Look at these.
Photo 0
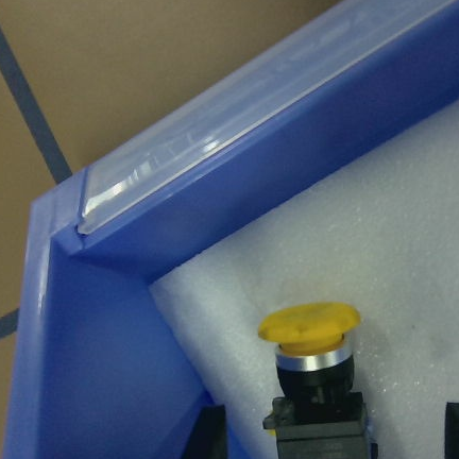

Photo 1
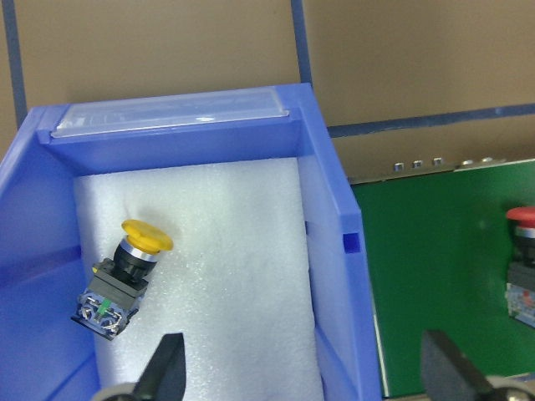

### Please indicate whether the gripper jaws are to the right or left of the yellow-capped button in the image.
right

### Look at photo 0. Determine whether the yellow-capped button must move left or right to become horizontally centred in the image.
left

